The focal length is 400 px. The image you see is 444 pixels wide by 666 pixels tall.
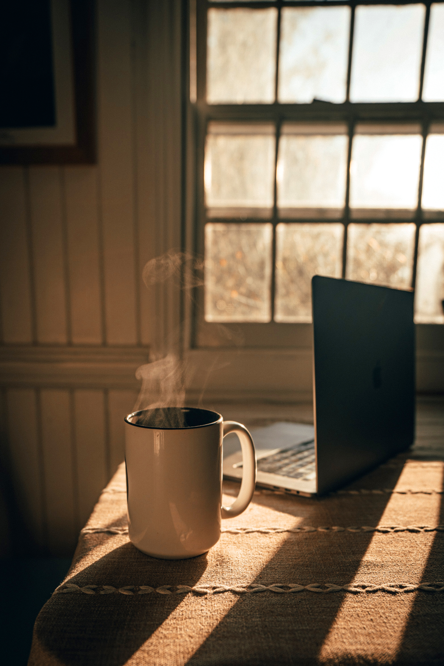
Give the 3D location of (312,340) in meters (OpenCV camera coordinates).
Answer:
(0.13, 0.01, 0.58)

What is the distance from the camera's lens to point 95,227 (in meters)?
1.42

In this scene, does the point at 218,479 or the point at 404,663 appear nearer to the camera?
the point at 404,663

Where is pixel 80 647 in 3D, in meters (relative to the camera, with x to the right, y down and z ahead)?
(-0.12, 0.27, 0.34)

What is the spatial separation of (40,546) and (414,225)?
6.01 feet

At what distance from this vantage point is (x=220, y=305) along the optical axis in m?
1.53

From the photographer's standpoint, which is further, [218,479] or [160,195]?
[160,195]

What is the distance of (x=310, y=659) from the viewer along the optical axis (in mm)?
335

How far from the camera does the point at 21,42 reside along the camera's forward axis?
135cm

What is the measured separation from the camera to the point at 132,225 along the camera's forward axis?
1.41 metres

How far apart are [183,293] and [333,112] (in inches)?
32.7

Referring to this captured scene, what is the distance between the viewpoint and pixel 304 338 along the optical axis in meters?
1.49

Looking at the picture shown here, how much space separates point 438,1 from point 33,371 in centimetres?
190

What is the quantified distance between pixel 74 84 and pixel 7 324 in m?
0.86

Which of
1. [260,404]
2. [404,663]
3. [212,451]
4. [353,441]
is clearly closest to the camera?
[404,663]

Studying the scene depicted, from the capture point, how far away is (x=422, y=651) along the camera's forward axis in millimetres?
340

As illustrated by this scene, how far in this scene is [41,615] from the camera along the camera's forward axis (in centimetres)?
38

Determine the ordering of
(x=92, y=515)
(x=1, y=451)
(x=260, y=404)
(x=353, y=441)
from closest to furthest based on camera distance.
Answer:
(x=92, y=515)
(x=353, y=441)
(x=260, y=404)
(x=1, y=451)

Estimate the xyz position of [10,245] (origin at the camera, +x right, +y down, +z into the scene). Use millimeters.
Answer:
(-759, -314, 1441)

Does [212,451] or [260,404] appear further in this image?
[260,404]

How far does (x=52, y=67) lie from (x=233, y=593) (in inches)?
63.3

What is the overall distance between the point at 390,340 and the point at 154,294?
0.84 m

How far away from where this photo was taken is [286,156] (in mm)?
1468
